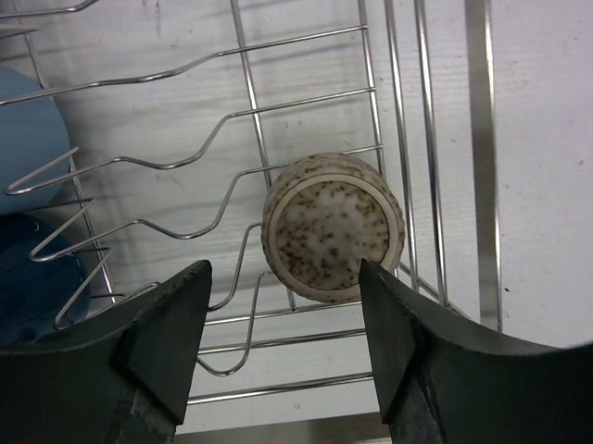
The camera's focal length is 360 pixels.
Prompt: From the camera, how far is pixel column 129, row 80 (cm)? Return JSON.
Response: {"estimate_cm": 21.0}

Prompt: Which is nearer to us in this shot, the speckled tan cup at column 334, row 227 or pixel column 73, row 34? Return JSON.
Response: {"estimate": "speckled tan cup at column 334, row 227"}

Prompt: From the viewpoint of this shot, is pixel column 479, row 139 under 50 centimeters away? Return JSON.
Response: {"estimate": true}

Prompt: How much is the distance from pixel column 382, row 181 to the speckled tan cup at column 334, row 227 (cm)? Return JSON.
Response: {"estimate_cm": 3.0}

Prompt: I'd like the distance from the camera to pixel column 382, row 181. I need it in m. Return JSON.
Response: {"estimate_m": 0.161}

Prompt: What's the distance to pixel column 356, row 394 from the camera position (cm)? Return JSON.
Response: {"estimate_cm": 26.2}

